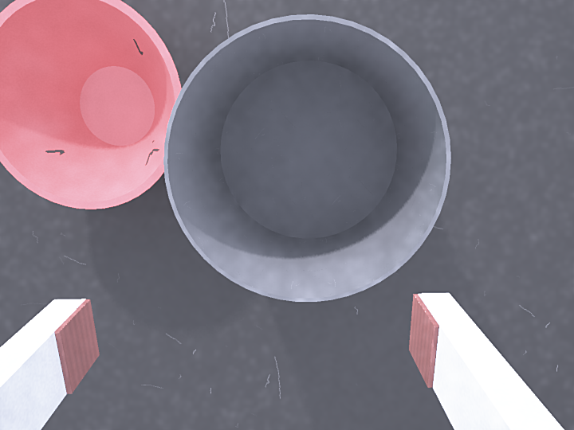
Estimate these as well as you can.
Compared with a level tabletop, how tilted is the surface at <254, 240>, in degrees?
87
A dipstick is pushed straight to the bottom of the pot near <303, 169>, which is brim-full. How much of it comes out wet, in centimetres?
7.8
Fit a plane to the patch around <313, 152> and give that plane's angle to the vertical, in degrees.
90
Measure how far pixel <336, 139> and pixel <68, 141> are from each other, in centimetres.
15.0
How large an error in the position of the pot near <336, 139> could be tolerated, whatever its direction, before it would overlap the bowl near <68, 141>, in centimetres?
0.6
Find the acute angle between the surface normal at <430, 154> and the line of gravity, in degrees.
88
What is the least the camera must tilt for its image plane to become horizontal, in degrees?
14
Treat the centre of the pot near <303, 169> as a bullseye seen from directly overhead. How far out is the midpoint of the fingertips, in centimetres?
4.3
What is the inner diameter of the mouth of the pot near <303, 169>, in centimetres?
10.9
